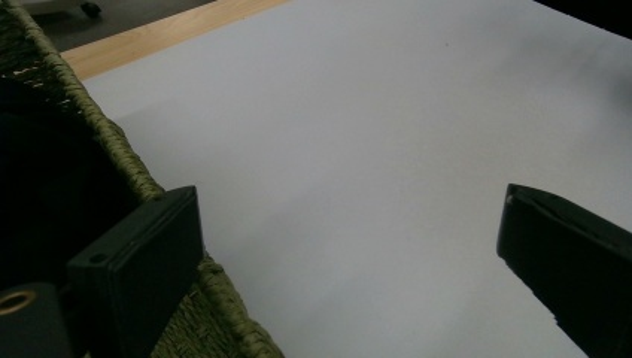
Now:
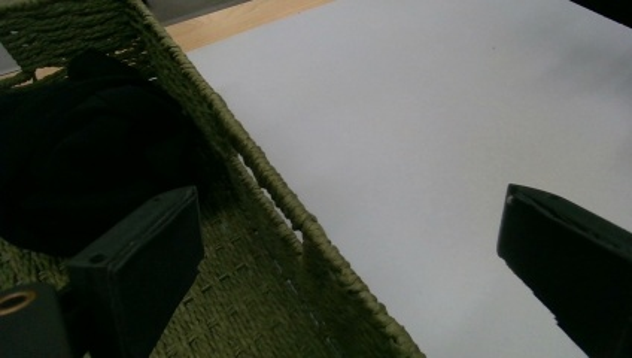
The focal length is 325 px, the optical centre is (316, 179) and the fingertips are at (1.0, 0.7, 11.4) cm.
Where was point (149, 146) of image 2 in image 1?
[44, 184]
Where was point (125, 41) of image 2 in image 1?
[24, 59]
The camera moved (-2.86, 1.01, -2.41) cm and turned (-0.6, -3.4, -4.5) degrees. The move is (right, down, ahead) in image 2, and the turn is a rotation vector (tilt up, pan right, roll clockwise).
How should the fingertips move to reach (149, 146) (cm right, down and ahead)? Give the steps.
Same point in image 1: (44, 184)
Lens distortion: small
Without the rotation = (44, 184) rotated by (0.6, 3.4, 4.5) degrees = (76, 161)
Shift in x = 76 − 149 = -73 px
Pixels from centre = 76 − 316 = -240 px
Depth = (focal length × move right − pixels from centre × move ahead) / shift = (325 × (-2.86) − (-240) × (-2.41)) / (-73) = (-929.5 − 578.4) / (-73) = -1507.9 / (-73) = 20.7 cm
Right of the camera = (x − centre x) × depth / focal length = (149 − 316) × 20.7 / 325 = -10.6 cm
Down from the camera = (y − centre y) × depth / focal length = (146 − 179) × 20.7 / 325 = -2.1 cm
Offset = (right, down, depth) − fingertips = (-10.6, -2.1, 20.7) − (1.0, 0.7, 11.4) = (-11.6, -2.8, 9.3) cm
Between the fingers? no
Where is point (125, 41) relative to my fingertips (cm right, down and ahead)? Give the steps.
Same point in image 1: (24, 59)
Lens distortion: small
Without the rotation = (24, 59) rotated by (0.6, 3.4, 4.5) degrees = (66, 40)
Shift in x = 66 − 125 = -59 px
Pixels from centre = 66 − 316 = -250 px
Depth = (focal length × move right − pixels from centre × move ahead) / shift = (325 × (-2.86) − (-250) × (-2.41)) / (-59) = (-929.5 − 602.5) / (-59) = -1532 / (-59) = 26.0 cm
Right of the camera ≈ -15.5 cm
Down from the camera ≈ -11.2 cm
Offset = (right, down, depth) − fingertips = (-15.5, -11.2, 26.0) − (1.0, 0.7, 11.4) = (-16.5, -11.9, 14.6) cm
Between the fingers? no
